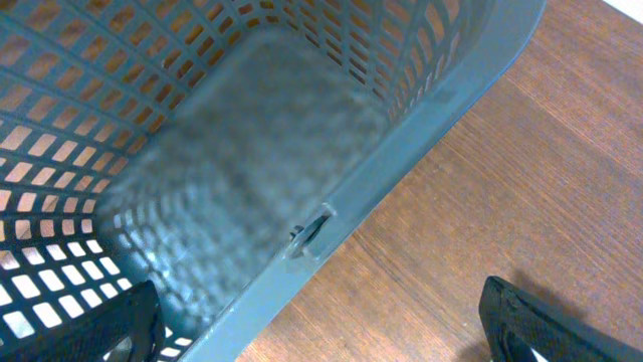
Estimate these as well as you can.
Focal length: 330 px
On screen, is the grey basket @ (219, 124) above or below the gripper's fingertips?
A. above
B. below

A. above

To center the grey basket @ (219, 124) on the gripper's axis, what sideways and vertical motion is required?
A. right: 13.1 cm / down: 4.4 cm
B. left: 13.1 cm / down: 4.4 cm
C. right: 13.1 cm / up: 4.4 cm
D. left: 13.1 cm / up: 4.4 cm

B. left: 13.1 cm / down: 4.4 cm

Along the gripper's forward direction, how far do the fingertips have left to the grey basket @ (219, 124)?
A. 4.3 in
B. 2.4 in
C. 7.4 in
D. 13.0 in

D. 13.0 in

